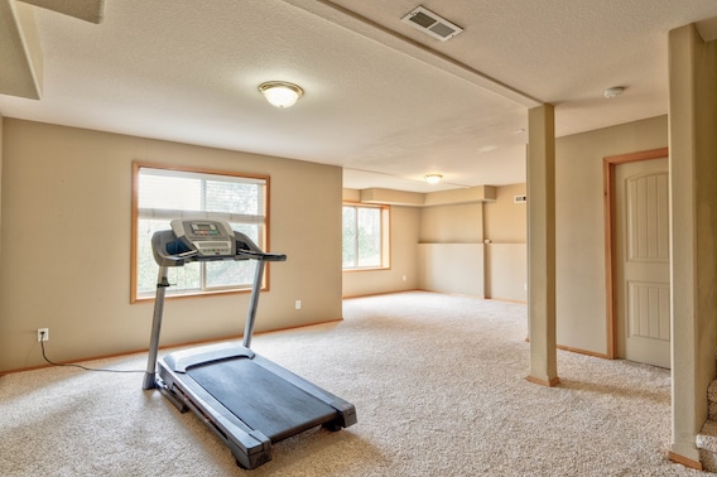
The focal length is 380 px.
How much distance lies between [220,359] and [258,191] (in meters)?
2.35

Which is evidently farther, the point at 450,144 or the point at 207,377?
the point at 450,144

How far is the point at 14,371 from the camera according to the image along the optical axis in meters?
3.50

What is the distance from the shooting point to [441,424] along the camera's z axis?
2400 millimetres

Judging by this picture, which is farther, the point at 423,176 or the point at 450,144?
the point at 423,176

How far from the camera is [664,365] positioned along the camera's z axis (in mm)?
3337

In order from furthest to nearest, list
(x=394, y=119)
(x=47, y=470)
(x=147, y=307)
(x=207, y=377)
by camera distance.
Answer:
(x=147, y=307), (x=394, y=119), (x=207, y=377), (x=47, y=470)

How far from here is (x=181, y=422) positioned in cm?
252

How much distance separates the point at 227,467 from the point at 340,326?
3199 mm

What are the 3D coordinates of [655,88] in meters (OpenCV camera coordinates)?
(2.20, -1.11, 2.68)

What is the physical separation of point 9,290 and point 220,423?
2705 mm

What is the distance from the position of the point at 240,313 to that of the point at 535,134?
3784 millimetres

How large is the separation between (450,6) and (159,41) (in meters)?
1.58

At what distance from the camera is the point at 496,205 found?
760 cm

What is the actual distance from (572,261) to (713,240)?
1803 millimetres

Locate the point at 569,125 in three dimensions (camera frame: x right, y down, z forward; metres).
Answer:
(2.08, -1.11, 3.61)

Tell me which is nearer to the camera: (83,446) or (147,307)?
(83,446)

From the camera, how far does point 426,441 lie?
7.24ft

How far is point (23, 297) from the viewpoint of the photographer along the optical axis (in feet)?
11.7

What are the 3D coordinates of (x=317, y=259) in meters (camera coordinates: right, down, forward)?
(-0.56, 0.29, 5.33)

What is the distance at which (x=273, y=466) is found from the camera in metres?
2.03

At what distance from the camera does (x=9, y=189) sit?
3491 mm

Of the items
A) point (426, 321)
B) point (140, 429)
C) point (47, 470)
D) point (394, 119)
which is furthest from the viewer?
point (426, 321)
